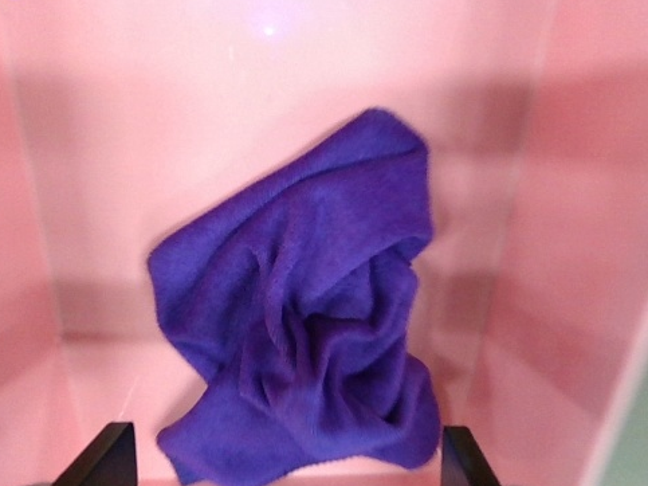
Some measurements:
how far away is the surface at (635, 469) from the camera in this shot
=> 337 millimetres
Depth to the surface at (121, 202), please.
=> 232 millimetres
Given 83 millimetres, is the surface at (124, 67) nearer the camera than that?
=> No
